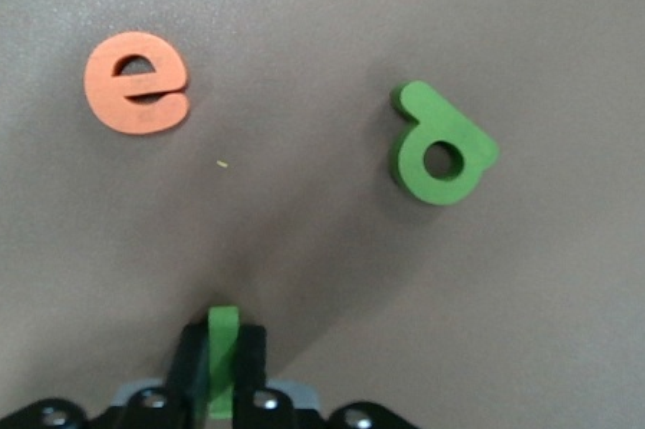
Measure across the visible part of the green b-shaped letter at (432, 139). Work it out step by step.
Physical size ≈ 2.4 cm
Edge pixels: (398, 181), (457, 111)
Apparent size = √((457 − 398)² + (181 − 111)²) = 92 px
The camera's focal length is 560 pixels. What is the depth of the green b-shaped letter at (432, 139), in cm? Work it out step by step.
Depth = focal length × physical size / apparent size = 560 × 2.4 / 92 = 14.6 cm
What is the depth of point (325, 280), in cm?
15.8
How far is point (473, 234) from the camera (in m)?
0.159
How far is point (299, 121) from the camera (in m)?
0.151
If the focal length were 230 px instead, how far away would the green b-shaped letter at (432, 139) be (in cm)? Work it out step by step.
Depth = focal length × physical size / apparent size = 230 × 2.4 / 92 = 6.0 cm
